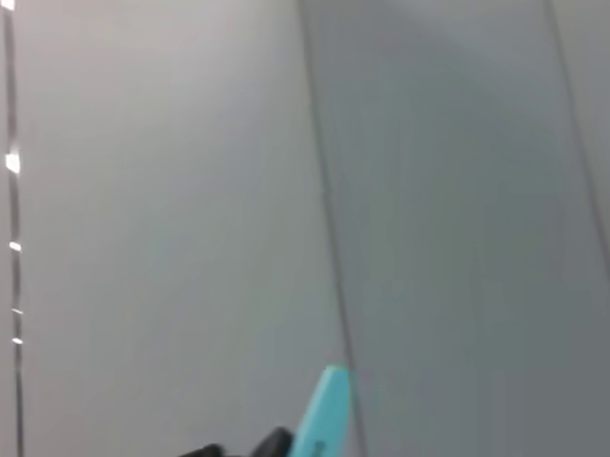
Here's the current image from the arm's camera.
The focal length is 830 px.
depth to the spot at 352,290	0.99 meters
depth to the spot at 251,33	1.09 meters
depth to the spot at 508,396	0.74 meters
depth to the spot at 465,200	0.80 meters
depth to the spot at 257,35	1.09 meters
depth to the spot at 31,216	0.91 meters
